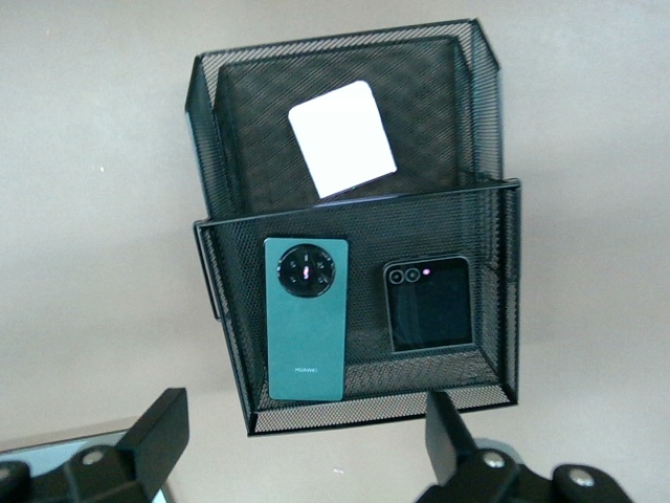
> how wide the white phone at column 343, row 138 is?
7.6 cm
> From this vantage point, how far off is the black phone at column 429, row 305?
34.7 cm
> In three-dimensional space, how far apart are the green phone at column 305, row 331 and the tray at column 356, row 413?
9.1 cm
> Exceeds 9 cm in width: the black phone at column 429, row 305?
No
> Determine the physical width of the green phone at column 305, row 331.
6.8 cm
